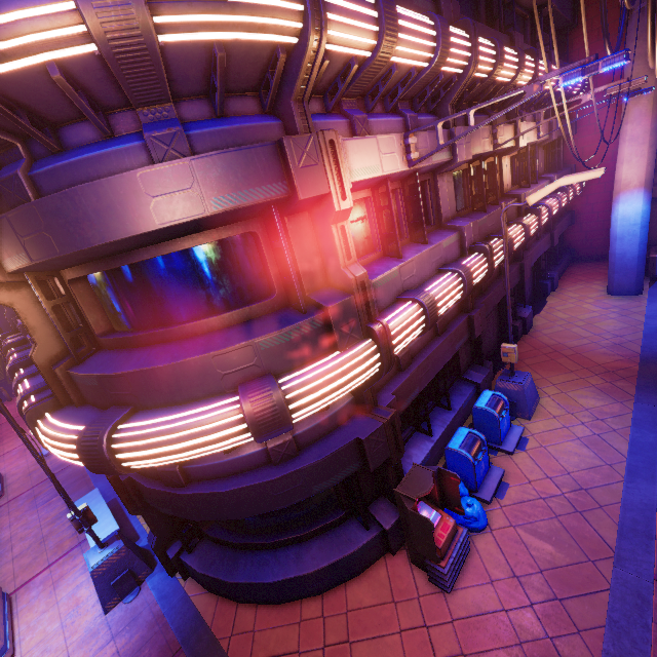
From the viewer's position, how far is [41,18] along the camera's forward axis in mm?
2865

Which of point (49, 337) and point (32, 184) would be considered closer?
point (32, 184)

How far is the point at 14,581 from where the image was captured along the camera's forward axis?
8.43 meters

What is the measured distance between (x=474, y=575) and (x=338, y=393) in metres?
4.50

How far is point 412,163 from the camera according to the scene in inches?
254

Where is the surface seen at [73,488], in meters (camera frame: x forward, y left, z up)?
(11.45, 8.89, -5.56)

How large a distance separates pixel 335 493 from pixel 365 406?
6.96 feet

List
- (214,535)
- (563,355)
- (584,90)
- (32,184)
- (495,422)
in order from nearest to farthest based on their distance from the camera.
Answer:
(32,184) → (214,535) → (495,422) → (563,355) → (584,90)

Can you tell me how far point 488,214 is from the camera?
9.80 meters

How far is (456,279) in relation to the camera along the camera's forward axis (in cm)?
732

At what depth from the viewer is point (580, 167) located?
59.1ft

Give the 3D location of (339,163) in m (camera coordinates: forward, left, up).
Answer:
(4.58, -0.15, 2.30)

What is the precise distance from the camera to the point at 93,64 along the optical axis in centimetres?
329

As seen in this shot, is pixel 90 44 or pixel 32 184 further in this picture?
pixel 32 184

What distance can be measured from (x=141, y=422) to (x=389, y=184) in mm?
5863

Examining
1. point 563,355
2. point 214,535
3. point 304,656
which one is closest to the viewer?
point 304,656

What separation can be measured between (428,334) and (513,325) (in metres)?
6.72

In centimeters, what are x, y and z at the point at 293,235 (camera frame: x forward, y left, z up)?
(490, 53, 139)

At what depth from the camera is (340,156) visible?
461cm

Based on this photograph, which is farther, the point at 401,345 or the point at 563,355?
the point at 563,355

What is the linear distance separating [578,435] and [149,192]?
1038 cm

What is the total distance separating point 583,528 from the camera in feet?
20.6

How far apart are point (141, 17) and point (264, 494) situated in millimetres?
6107
